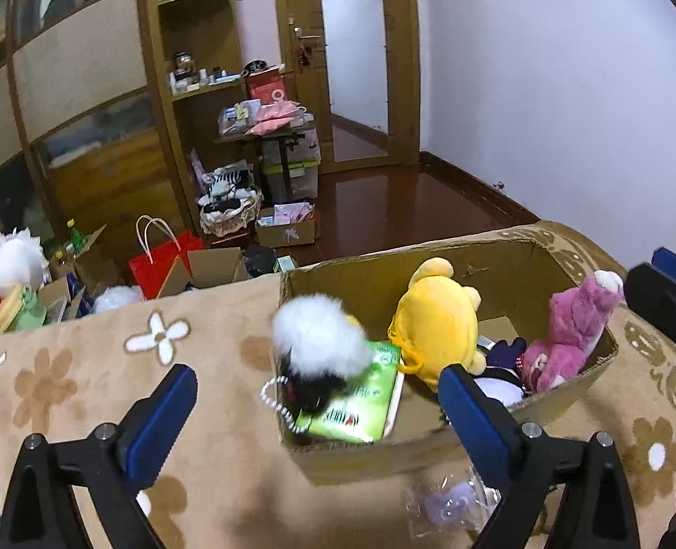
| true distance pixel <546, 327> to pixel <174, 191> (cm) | 130.2 |
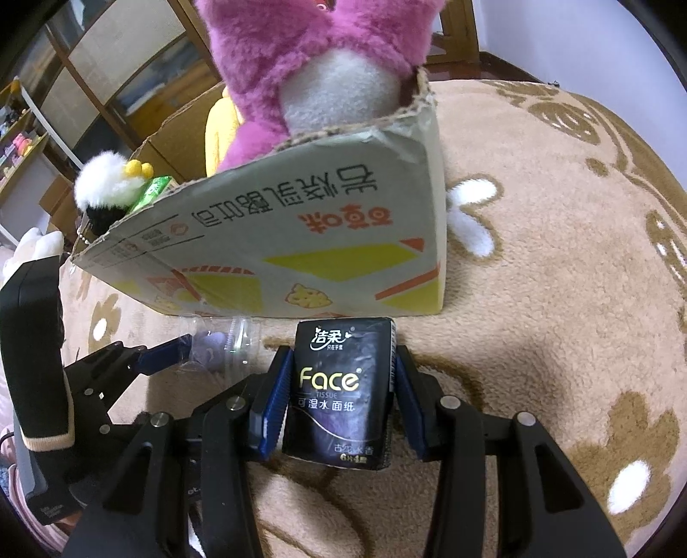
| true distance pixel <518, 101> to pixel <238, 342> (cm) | 35.6 |
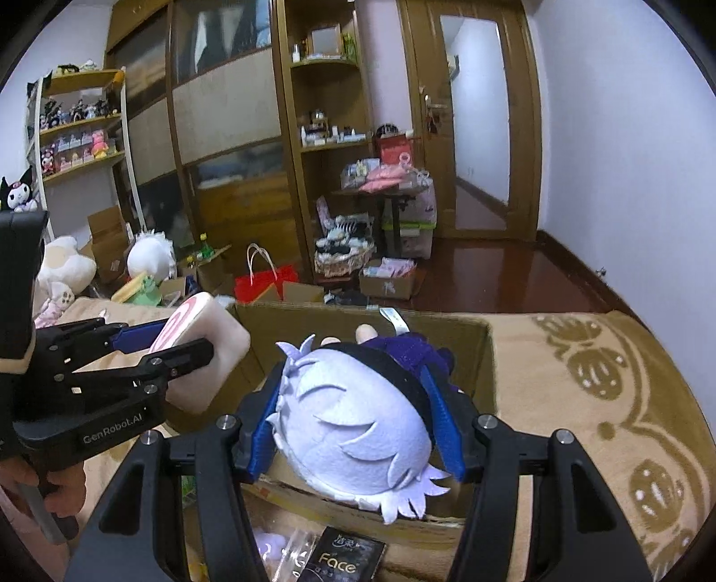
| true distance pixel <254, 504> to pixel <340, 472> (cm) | 18.2 |
